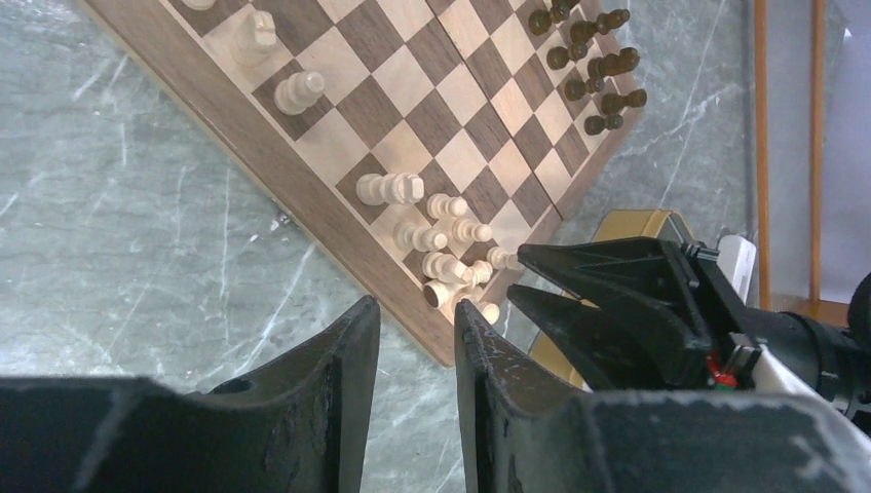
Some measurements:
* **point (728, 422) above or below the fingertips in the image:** below
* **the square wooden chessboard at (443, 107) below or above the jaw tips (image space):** above
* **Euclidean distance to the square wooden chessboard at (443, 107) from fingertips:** 0.165 m
